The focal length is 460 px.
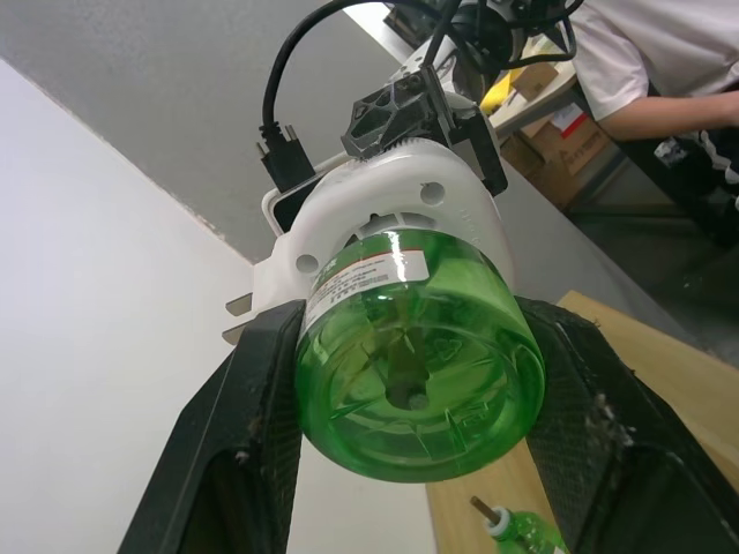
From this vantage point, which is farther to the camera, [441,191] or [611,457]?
[441,191]

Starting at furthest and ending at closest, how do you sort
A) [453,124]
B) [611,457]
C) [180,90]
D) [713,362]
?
[180,90]
[713,362]
[453,124]
[611,457]

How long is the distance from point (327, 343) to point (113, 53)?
30.80 inches

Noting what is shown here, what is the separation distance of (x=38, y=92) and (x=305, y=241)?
2.508 ft

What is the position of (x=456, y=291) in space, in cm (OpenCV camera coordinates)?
(1.3, 0.2, 7.2)

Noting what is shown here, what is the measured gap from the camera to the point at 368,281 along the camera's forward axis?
0.075 metres

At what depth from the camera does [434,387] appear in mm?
77

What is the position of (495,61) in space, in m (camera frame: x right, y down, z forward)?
(0.077, -0.134, 0.284)

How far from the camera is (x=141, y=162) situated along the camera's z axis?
0.690 meters

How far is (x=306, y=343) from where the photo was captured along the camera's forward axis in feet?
0.246

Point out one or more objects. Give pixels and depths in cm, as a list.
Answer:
- bottle [409,359]: 7.4 cm

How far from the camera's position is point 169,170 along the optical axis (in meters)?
0.696

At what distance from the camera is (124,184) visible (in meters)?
0.650

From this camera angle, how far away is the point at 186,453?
0.060 metres

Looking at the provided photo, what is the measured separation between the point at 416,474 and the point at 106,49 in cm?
79.9

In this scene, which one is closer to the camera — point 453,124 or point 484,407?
point 484,407

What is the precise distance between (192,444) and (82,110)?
78.6 centimetres

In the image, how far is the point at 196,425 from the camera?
0.063m
